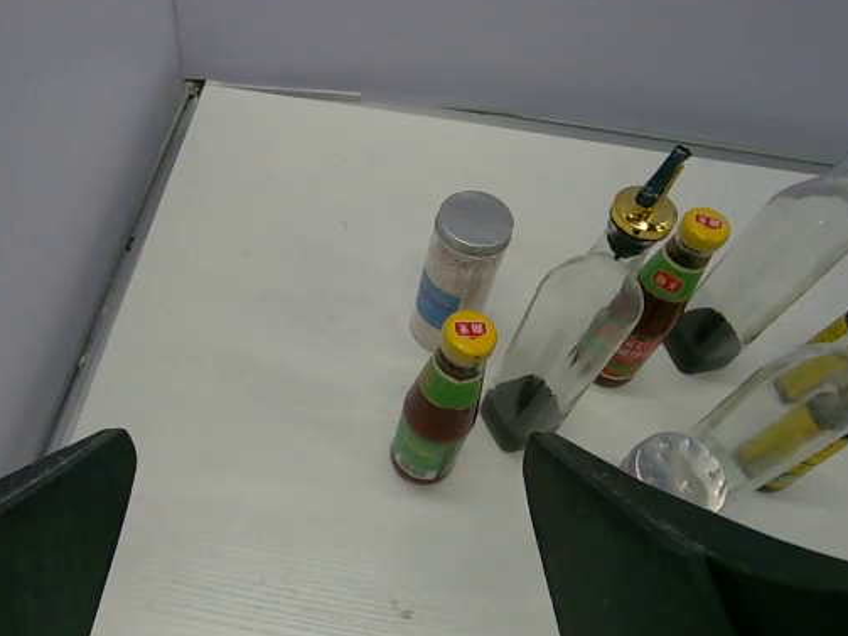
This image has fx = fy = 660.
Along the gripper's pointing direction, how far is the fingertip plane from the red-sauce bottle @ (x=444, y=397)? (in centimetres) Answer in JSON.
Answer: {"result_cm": 17}
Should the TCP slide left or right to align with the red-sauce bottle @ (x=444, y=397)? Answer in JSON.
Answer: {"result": "right"}
